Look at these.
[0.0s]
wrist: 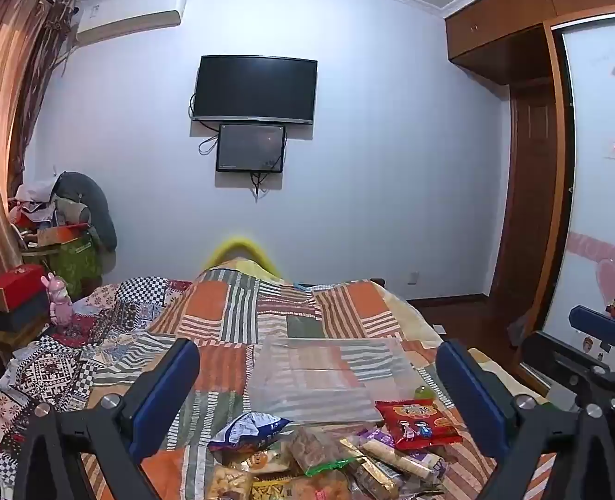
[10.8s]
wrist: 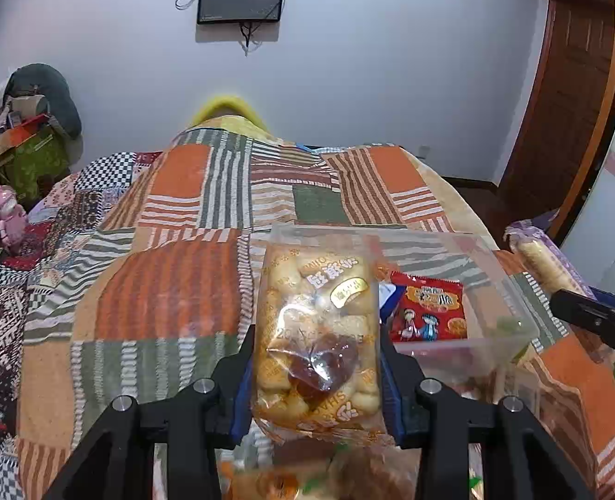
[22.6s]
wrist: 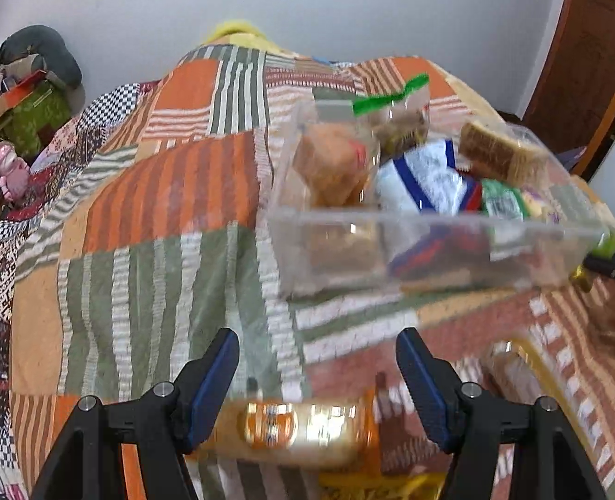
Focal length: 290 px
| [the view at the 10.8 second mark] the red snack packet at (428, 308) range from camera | 0.3 m. |
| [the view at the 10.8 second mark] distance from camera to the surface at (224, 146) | 0.7 m. |
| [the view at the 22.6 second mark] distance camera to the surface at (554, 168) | 0.2 m. |
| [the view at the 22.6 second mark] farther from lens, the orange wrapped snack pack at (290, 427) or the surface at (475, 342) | The surface at (475, 342). |
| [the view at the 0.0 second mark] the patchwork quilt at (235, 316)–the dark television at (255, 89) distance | 1.3 m. |
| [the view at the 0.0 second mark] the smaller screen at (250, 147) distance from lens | 1.6 m. |
